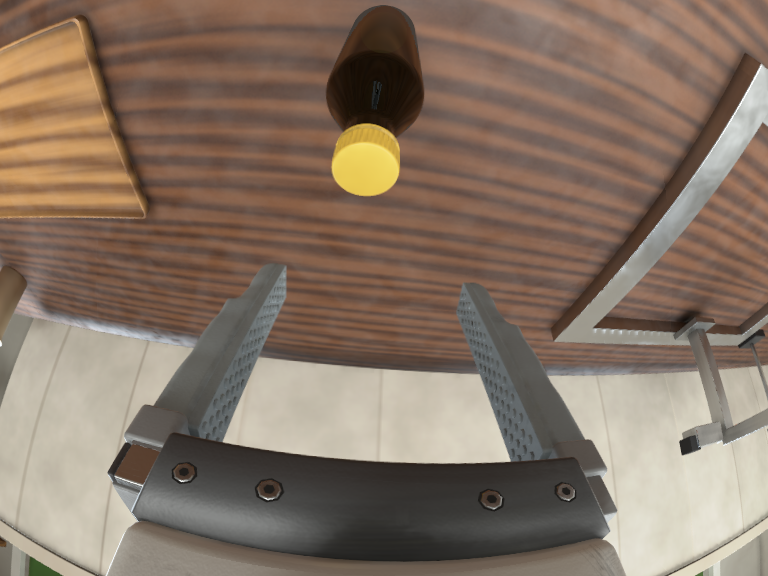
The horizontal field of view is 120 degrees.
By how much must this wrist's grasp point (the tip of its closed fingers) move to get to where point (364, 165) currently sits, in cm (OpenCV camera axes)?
(-0.3, -5.0, -2.7)

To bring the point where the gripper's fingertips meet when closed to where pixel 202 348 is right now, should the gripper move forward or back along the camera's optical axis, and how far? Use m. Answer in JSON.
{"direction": "back", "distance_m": 0.071}

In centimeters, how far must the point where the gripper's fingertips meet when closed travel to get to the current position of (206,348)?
8.7

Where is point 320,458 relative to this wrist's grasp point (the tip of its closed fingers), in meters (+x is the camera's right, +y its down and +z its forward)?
(-0.006, 0.029, -0.109)

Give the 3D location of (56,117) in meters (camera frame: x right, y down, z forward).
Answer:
(-0.418, -0.218, 0.297)

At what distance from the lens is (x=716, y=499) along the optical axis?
60.7 cm

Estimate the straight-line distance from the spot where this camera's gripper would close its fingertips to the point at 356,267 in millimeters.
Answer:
383

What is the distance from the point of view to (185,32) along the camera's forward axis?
0.26 metres

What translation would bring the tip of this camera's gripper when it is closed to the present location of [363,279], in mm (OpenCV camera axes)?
(-27, -14, 404)

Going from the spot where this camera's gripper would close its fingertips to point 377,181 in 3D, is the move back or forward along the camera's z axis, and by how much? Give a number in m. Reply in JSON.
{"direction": "back", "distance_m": 0.021}

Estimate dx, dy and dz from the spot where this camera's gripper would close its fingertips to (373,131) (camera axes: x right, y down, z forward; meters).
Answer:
(0.001, -0.063, -0.031)

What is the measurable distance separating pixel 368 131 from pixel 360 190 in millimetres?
26

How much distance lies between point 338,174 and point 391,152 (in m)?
0.02

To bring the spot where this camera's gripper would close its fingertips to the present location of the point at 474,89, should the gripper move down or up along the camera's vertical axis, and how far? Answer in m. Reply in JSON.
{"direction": "up", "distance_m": 0.194}

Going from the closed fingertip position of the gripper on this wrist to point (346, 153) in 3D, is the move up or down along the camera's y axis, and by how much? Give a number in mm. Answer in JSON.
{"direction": "up", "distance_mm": 53}

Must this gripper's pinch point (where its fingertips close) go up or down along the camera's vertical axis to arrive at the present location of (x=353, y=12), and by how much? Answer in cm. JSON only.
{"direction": "up", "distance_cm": 24.0}

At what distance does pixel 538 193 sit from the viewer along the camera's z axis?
0.41 meters

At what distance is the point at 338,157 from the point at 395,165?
23 millimetres

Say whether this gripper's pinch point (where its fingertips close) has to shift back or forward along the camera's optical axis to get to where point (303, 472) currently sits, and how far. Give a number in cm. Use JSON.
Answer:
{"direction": "back", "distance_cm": 11.3}

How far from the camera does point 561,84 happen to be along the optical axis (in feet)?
0.97
